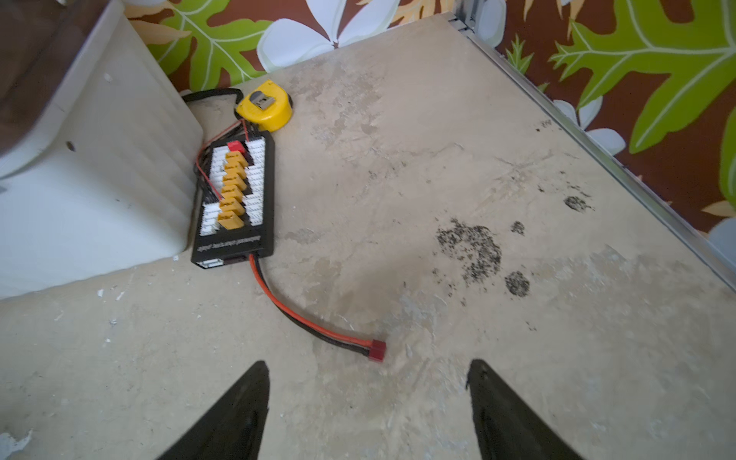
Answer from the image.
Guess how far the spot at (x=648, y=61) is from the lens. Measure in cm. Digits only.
24.9
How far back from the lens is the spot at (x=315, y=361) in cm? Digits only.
19.7
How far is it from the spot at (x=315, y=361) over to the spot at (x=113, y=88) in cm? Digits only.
24.1
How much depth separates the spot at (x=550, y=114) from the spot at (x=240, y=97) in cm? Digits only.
5.6
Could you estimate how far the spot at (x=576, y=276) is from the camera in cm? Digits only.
20.6
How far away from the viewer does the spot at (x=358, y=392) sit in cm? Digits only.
18.5
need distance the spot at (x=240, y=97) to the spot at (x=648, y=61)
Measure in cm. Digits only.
45.0
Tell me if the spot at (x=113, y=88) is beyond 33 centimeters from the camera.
No.
